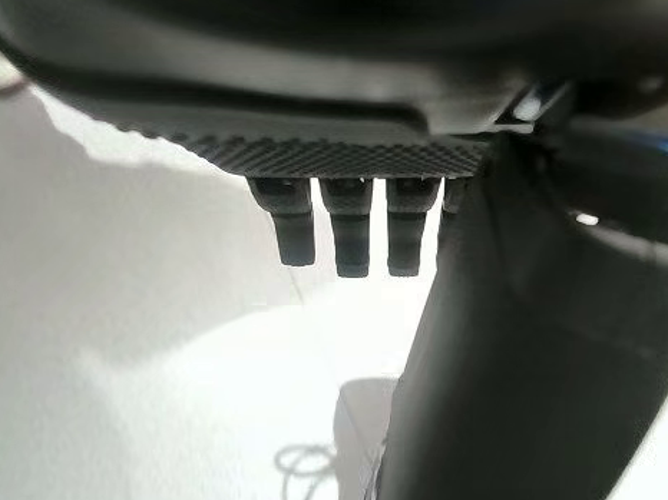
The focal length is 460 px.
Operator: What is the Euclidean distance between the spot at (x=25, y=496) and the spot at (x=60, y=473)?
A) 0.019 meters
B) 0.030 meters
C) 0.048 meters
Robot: C
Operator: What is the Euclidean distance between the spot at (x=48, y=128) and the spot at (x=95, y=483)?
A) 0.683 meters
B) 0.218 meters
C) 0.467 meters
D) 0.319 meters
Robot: A
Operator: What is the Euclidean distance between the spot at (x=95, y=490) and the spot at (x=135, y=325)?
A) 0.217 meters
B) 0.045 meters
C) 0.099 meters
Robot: A
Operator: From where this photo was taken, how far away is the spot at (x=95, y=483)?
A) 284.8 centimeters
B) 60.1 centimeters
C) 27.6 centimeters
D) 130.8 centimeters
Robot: B
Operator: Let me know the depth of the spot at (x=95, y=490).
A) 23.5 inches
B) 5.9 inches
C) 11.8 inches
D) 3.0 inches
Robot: A
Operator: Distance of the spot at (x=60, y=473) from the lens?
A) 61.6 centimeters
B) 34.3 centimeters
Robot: A
